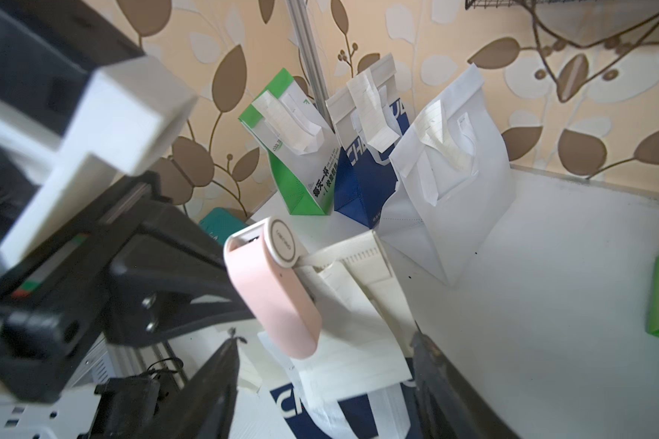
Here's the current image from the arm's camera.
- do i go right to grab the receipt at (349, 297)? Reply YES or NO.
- YES.
